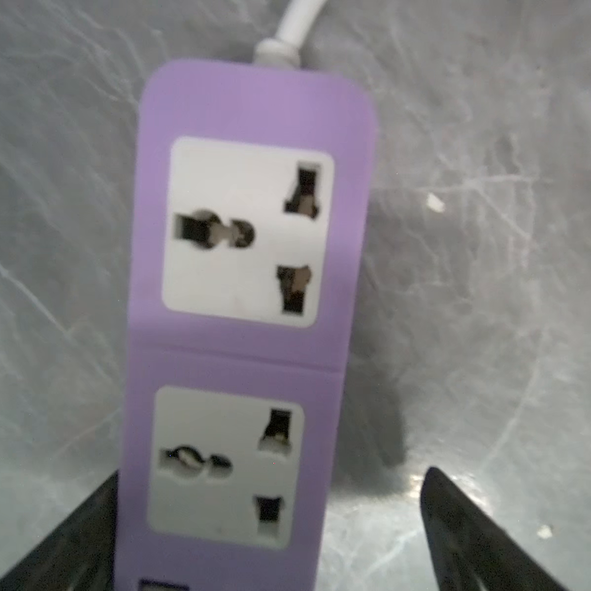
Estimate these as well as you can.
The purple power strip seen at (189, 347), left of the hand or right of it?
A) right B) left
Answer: B) left
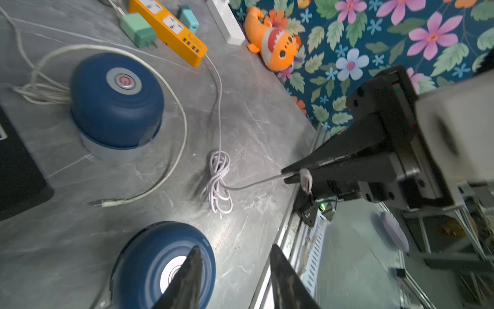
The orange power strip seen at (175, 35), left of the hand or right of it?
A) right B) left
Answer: B) left
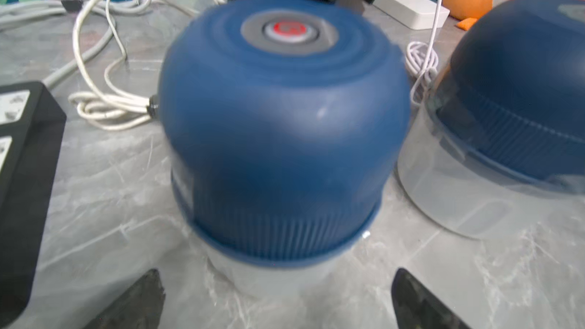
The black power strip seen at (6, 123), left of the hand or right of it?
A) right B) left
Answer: B) left
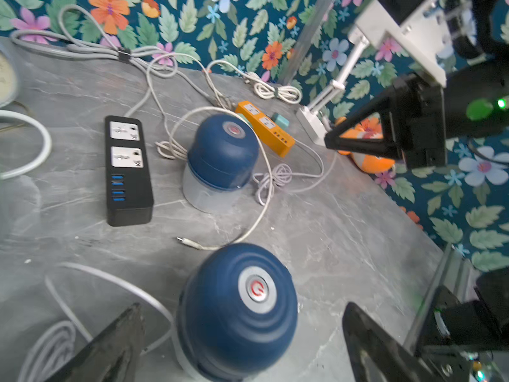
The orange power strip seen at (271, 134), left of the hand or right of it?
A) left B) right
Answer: B) right
